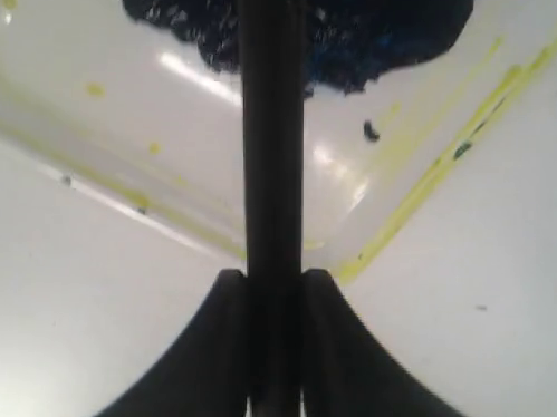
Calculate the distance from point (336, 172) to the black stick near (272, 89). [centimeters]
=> About 14.5 centimeters.
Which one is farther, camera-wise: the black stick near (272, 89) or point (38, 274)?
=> Point (38, 274) is further.
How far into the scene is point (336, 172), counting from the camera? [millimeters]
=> About 238 millimeters.
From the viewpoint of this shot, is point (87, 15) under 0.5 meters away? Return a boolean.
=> True
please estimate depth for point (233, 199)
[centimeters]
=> The depth is 24.9 centimeters.
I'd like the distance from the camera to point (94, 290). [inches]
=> Point (94, 290) sits about 11.1 inches away.
